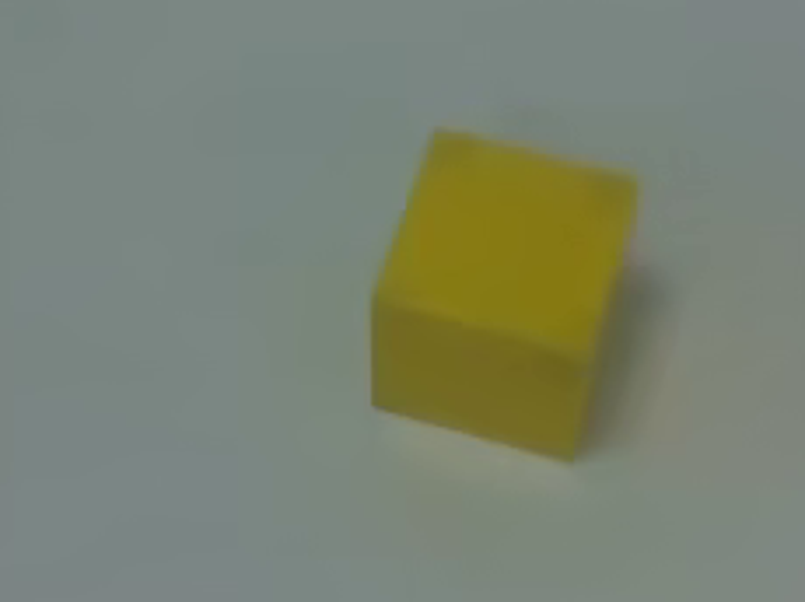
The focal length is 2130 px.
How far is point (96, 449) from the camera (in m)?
0.394
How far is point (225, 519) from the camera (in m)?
0.384
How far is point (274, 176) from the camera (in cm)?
43.4
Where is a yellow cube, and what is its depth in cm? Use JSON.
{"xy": [505, 292], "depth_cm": 37.4}
